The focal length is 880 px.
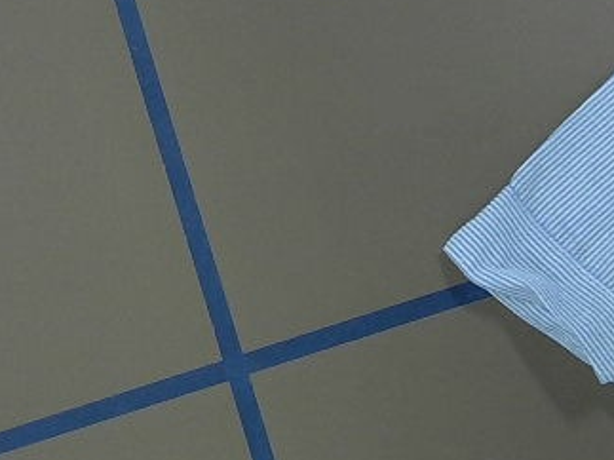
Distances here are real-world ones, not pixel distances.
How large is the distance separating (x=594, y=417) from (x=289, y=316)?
0.489 ft

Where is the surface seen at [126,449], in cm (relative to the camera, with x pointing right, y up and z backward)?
(-8.5, -10.3, -41.7)

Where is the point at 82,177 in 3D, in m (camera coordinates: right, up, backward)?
(-0.110, 0.026, -0.434)

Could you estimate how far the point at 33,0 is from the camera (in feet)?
1.462

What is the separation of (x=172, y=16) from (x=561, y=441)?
0.278 m

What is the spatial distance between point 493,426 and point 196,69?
0.223 metres

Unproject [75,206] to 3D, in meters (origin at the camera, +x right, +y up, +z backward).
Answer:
(-0.113, 0.012, -0.432)

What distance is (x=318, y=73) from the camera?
0.435 metres

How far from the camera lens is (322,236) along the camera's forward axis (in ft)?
1.395

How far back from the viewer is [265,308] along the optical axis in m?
0.422

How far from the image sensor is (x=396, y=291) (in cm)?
42.1

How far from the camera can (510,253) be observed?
0.413m

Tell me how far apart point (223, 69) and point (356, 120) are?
0.232 ft

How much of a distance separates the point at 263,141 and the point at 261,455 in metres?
0.149

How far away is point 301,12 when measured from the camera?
1.439 feet

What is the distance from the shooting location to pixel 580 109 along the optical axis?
1.393ft

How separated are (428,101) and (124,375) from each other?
197 mm

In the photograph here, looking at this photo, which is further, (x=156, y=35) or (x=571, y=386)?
(x=156, y=35)

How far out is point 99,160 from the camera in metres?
0.434

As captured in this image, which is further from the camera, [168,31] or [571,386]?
[168,31]
